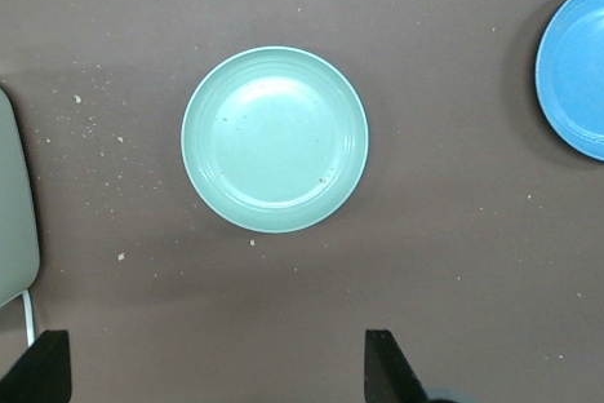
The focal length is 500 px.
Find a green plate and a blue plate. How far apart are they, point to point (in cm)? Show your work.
Green plate: at (274, 136), depth ≈ 54.3 cm
Blue plate: at (598, 61), depth ≈ 52.2 cm
Difference across the image ≈ 35.0 cm
Depth difference = 54.3 − 52.2 = 2.1 cm
Distance = √(difference across the image² + depth difference²) = √(35.0² + 2.1²) = 35.1 cm
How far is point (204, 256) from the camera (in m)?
0.566
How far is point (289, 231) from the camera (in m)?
0.560
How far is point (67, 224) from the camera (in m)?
0.566
